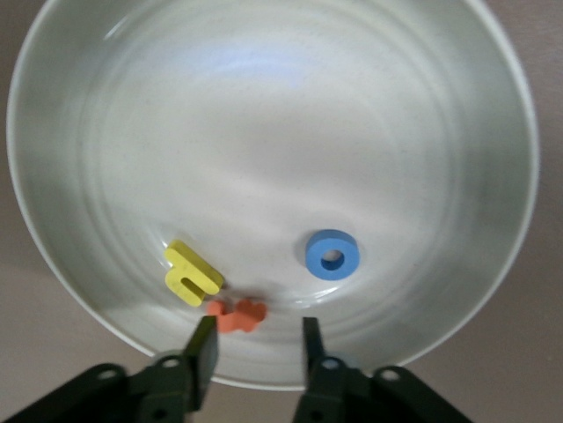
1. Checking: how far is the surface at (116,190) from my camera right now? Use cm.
around 15.2 cm
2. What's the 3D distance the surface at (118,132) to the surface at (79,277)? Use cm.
around 7.2 cm
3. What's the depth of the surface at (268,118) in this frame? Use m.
around 0.134 m
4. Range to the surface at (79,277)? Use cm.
around 16.0 cm
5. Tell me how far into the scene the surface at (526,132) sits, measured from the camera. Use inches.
around 4.3 in
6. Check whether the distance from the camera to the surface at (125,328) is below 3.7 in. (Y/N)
N
